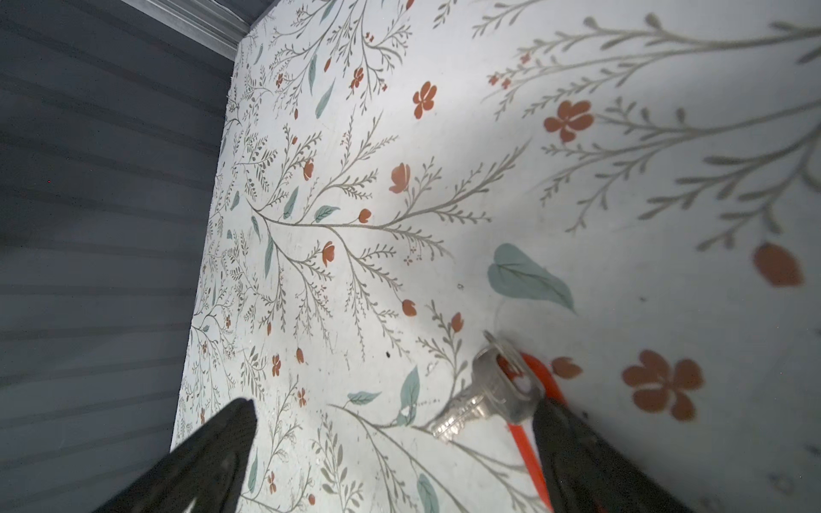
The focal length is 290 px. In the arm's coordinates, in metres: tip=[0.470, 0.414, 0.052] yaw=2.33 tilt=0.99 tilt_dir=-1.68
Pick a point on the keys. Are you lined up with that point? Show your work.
Keys: pixel (484, 395)
Going straight down, the gripper lands at: (455, 393)
Error right in the picture ≈ 0.014 m
Error up in the picture ≈ 0.002 m
Picture right, in the arm's axes = (cos(yaw), sin(yaw)) = (cos(2.33), sin(2.33)) = (-0.688, 0.725)
Picture up, in the arm's axes = (-sin(yaw), cos(yaw)) = (-0.725, -0.688)
Move = error right · picture right + error up · picture up = 0.014 · (-0.688, 0.725) + 0.002 · (-0.725, -0.688) = (-0.011, 0.009) m
New position = tip + move = (0.470, 0.414) + (-0.011, 0.009) = (0.459, 0.423) m
Length of the move = √((-0.011)² + 0.009²) = 0.014 m
Lined up (within 0.02 m)? 0.014 < 0.02, so yes
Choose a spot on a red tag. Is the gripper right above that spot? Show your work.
Red tag: pixel (522, 438)
Going straight down, the gripper lands at: (455, 393)
Error right in the picture ≈ 0.028 m
Error up in the picture ≈ -0.010 m
Picture right, in the arm's axes = (cos(yaw), sin(yaw)) = (cos(2.33), sin(2.33)) = (-0.688, 0.725)
Picture up, in the arm's axes = (-sin(yaw), cos(yaw)) = (-0.725, -0.688)
Move = error right · picture right + error up · picture up = 0.028 · (-0.688, 0.725) + (-0.010) · (-0.725, -0.688) = (-0.012, 0.027) m
New position = tip + move = (0.470, 0.414) + (-0.012, 0.027) = (0.458, 0.441) m
Length of the move = √((-0.012)² + 0.027²) = 0.030 m
Lined up (within 0.02 m)? 0.030 ≥ 0.02, so no
